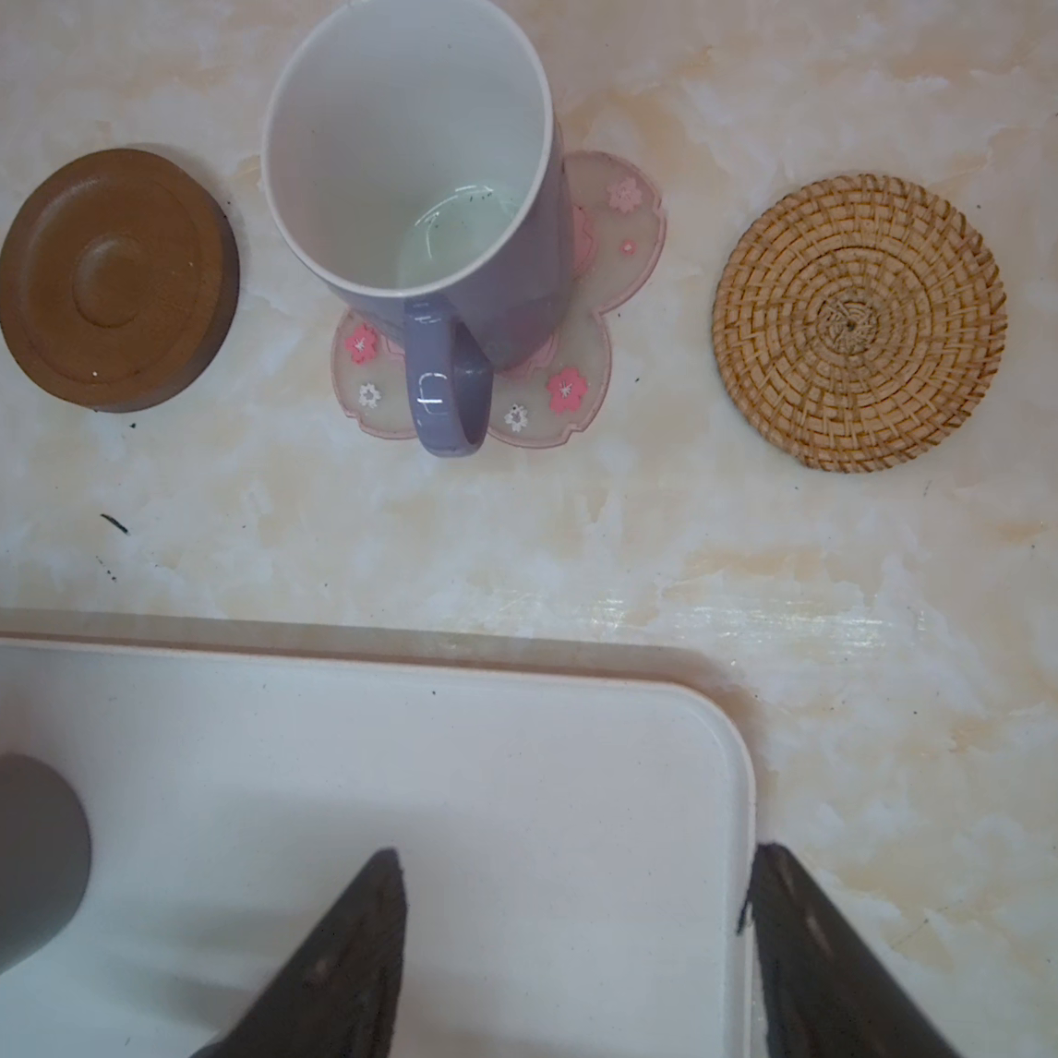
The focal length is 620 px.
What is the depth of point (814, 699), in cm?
23.7
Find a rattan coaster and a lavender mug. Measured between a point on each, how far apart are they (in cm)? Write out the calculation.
Rattan coaster: at (859, 294), depth ≈ 24.4 cm
Lavender mug: at (411, 151), depth ≈ 23.2 cm
Gap across the image ≈ 17.9 cm
Depth gap = 24.4 - 23.2 = 1.2 cm
Distance = √(gap across the image² + depth gap²) = √(17.9² + 1.2²) = 17.9 cm
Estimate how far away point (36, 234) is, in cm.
27.8
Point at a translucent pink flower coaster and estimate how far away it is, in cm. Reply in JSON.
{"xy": [552, 390], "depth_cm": 25.7}
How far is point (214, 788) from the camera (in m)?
0.257
